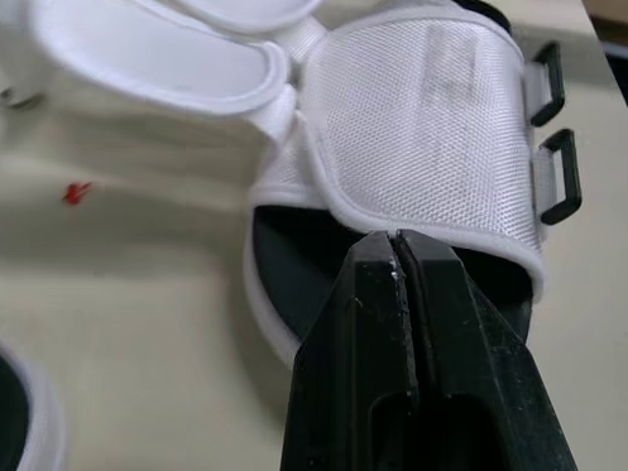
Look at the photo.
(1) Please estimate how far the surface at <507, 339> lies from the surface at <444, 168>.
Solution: About 3.7in
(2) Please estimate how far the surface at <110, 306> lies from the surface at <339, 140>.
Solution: About 3.7in
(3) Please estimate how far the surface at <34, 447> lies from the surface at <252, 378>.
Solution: About 2.3in
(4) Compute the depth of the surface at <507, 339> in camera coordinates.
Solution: About 2.5in
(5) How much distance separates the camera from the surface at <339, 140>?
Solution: About 6.4in
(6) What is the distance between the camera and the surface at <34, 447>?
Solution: About 5.5in
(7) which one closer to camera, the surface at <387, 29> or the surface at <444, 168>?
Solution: The surface at <444, 168>
